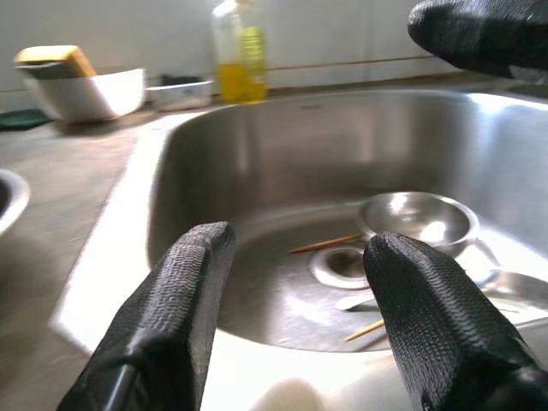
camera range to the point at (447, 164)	537 mm
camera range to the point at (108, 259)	175 mm
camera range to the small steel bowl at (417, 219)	511 mm
